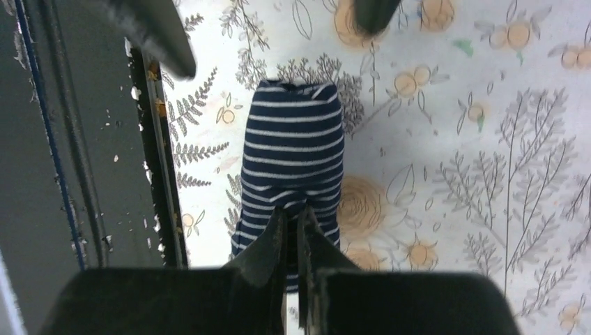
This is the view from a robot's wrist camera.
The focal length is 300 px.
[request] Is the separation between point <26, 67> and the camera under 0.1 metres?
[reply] No.
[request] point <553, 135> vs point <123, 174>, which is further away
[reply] Point <123, 174>.
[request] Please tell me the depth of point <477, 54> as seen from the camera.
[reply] 0.158 metres.
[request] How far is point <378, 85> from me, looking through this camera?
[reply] 0.166 metres.
